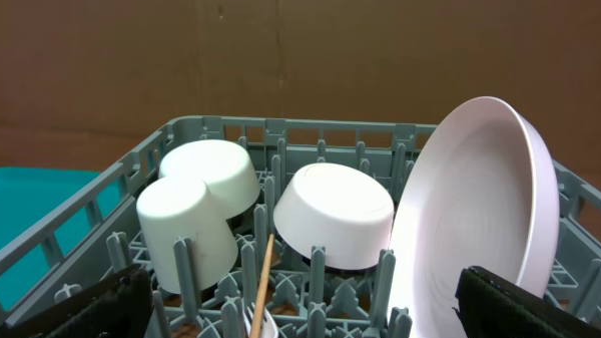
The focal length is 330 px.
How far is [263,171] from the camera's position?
1.621ft

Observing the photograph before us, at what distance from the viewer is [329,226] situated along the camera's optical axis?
270mm

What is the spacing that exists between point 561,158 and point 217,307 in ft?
2.065

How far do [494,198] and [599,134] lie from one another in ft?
1.682

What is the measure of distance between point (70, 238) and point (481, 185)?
44.3 centimetres

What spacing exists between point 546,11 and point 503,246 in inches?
18.88

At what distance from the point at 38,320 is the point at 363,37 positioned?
56.4 cm

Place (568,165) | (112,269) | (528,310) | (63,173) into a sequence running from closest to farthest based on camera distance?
1. (528,310)
2. (112,269)
3. (63,173)
4. (568,165)

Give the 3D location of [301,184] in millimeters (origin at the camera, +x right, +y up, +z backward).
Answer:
(1, -14, -299)

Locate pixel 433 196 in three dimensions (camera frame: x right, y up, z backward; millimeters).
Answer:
(120, -24, -293)

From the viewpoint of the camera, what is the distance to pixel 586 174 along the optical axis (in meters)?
0.578

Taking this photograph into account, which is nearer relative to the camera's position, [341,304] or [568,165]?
[341,304]

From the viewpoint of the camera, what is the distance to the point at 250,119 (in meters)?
0.485

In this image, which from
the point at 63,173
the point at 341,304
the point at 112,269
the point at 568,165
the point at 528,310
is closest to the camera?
the point at 528,310

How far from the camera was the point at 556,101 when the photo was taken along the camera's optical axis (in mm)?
539

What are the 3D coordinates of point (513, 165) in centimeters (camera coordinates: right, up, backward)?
(13.5, 0.2, -20.3)

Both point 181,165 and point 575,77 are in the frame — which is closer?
point 181,165

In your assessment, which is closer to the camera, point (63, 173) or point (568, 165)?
point (63, 173)

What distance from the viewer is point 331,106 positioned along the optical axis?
600 millimetres

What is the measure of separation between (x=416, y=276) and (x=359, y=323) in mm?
64

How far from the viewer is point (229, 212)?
34.9 centimetres

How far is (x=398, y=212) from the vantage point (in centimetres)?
31.1

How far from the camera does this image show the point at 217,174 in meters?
0.344
